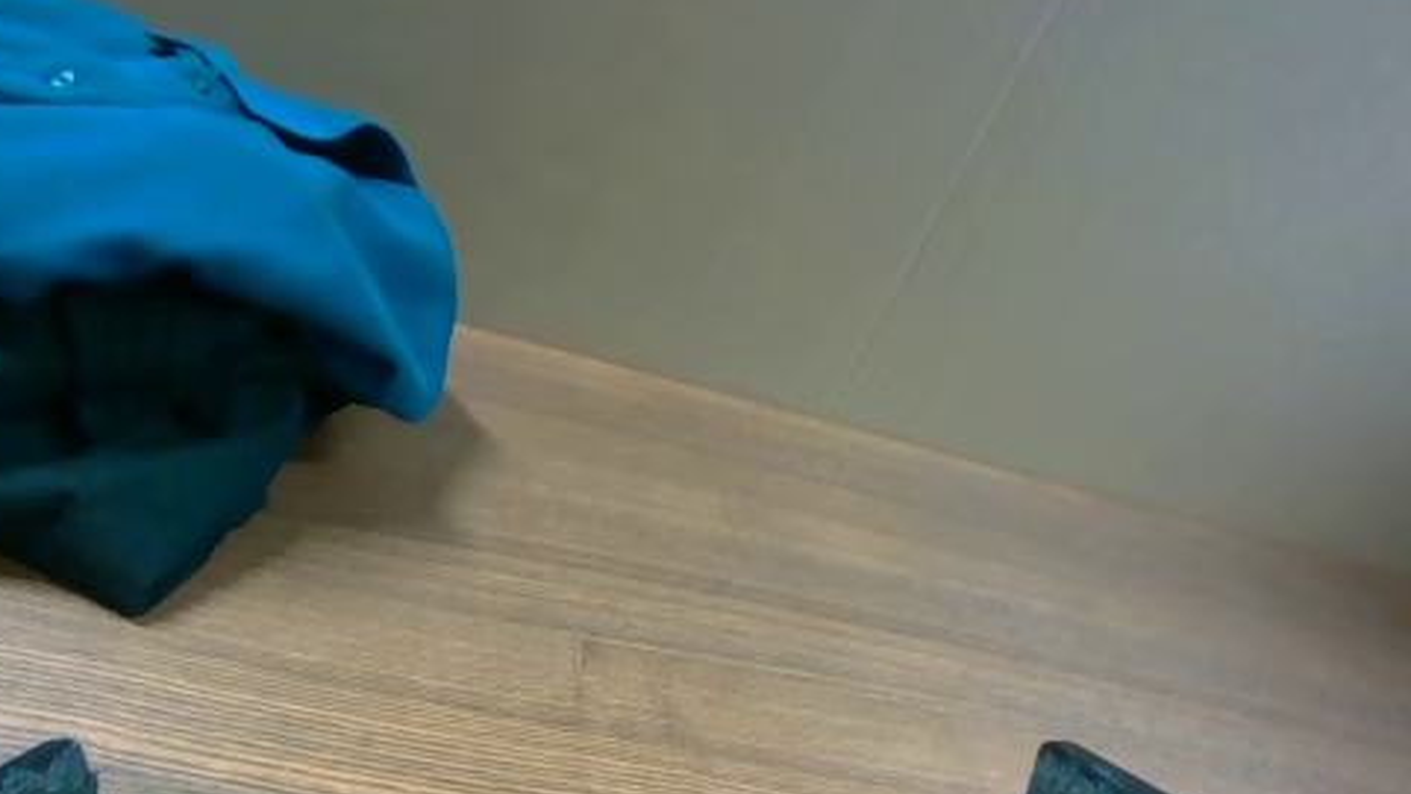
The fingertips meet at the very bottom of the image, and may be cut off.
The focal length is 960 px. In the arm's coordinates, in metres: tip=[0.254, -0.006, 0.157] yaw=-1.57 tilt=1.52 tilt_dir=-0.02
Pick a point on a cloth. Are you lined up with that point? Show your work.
Cloth: at (74, 419)
Spot straight below the gripper: below the picture
Error right in the picture ≈ -0.140 m
Error up in the picture ≈ 0.222 m
Picture right, in the arm's axes = (cos(yaw), sin(yaw)) = (cos(-1.57), sin(-1.57)) = (0.001, -1.000)
Picture up, in the arm's axes = (-sin(yaw), cos(yaw)) = (1.000, 0.001)
Move = error right × picture right + error up × picture up = -0.140 × (0.001, -1.000) + 0.222 × (1.000, 0.001) = (0.222, 0.140) m
Target = tip + move = (0.254, -0.006) + (0.222, 0.140) = (0.476, 0.134) m
Distance to move = √(0.222² + 0.140²) = 0.262 m
Lined up (within 0.02 m)? 0.262 ≥ 0.02, so no
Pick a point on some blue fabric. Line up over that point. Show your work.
Blue fabric: at (42, 136)
Spot straight below the gripper: below the picture
Error right in the picture ≈ -0.174 m
Error up in the picture ≈ 0.264 m
Picture right, in the arm's axes = (cos(yaw), sin(yaw)) = (cos(-1.57), sin(-1.57)) = (0.001, -1.000)
Picture up, in the arm's axes = (-sin(yaw), cos(yaw)) = (1.000, 0.001)
Move = error right × picture right + error up × picture up = -0.174 × (0.001, -1.000) + 0.264 × (1.000, 0.001) = (0.264, 0.174) m
Target = tip + move = (0.254, -0.006) + (0.264, 0.174) = (0.518, 0.168) m
Distance to move = √(0.264² + 0.174²) = 0.316 m
Lined up already (within 0.02 m)? 0.316 ≥ 0.02, so no
